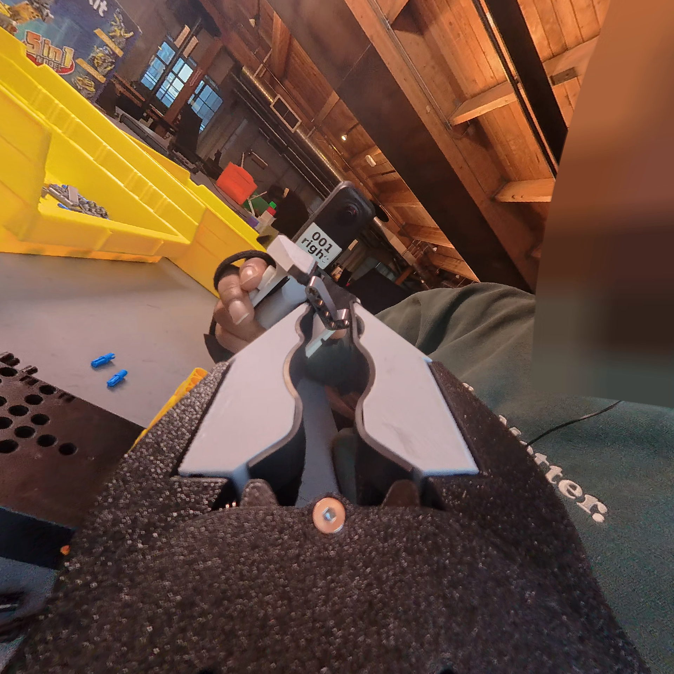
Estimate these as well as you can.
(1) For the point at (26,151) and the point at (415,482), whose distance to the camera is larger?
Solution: The point at (26,151).
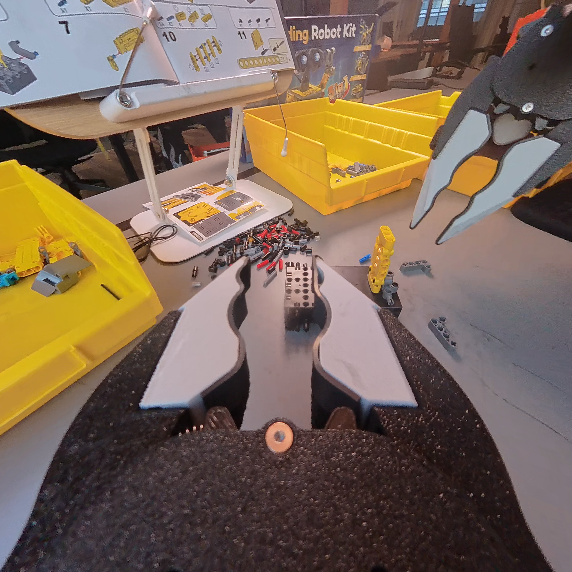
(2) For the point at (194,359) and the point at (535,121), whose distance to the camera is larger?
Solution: The point at (535,121).
